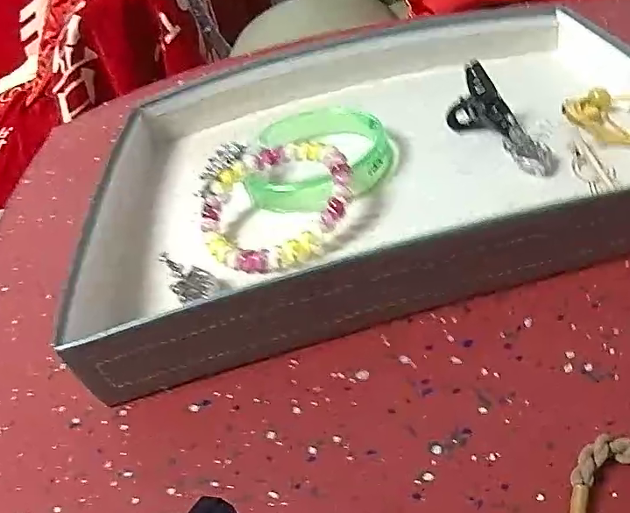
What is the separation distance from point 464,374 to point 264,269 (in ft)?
0.311

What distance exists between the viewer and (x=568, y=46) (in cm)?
31.7

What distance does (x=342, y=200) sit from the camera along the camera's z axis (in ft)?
0.725

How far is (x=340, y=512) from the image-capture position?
145 mm

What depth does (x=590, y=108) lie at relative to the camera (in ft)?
0.830

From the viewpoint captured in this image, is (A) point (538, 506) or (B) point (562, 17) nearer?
(A) point (538, 506)

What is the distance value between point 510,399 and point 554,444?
0.021 meters

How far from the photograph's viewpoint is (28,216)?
0.358 m

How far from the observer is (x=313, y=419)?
0.561 ft

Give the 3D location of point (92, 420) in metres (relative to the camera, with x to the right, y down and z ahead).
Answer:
(-0.093, 0.060, 0.199)

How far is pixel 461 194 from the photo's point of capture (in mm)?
231

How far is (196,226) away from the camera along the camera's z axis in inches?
10.48

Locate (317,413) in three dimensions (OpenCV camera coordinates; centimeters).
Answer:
(0.0, 5.1, 17.2)

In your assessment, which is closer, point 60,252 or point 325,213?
point 325,213

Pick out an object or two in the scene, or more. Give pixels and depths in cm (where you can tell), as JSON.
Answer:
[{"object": "grey tray", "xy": [419, 284], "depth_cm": 18.0}, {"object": "green bangle", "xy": [378, 160]}]

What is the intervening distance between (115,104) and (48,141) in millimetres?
71

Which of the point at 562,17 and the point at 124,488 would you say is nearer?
the point at 124,488

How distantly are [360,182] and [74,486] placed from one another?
0.569 ft
